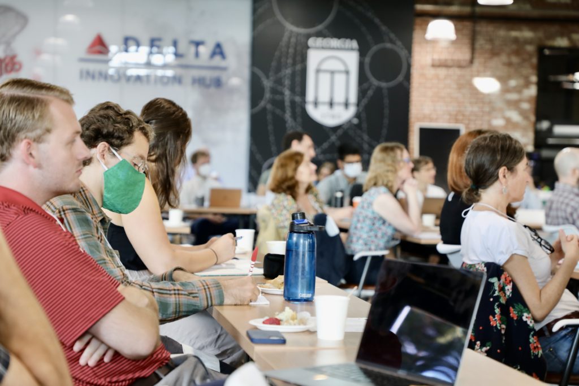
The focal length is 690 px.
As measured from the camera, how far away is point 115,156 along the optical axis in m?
2.22

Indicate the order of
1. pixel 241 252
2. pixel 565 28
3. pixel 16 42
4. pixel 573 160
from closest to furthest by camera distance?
1. pixel 241 252
2. pixel 573 160
3. pixel 16 42
4. pixel 565 28

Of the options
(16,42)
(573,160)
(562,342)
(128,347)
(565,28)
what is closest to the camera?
(128,347)

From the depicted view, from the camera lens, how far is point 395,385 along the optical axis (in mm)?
1305

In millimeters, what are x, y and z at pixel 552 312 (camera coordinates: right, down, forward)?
(1049, 476, 2748)

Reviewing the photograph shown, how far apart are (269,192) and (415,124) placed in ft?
17.4

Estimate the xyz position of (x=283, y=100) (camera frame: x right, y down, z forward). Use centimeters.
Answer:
(-9, -133, 987)

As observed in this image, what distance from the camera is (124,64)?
31.1ft

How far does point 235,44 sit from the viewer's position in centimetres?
970

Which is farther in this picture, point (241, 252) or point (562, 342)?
point (241, 252)

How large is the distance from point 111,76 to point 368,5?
381 cm

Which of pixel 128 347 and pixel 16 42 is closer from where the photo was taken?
pixel 128 347

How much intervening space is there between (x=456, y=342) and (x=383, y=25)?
9.22 metres

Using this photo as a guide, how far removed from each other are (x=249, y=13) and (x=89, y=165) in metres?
7.95

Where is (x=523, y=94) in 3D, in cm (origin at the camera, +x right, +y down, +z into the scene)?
(371, -157, 1091)

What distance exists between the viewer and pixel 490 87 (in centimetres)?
1088

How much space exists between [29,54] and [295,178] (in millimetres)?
5928

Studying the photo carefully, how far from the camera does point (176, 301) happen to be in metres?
1.86

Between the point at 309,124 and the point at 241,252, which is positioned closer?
the point at 241,252

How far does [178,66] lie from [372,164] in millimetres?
5184

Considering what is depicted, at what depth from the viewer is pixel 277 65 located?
981 centimetres

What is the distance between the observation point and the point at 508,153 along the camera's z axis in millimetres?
2723

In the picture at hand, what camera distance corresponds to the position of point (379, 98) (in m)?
10.1
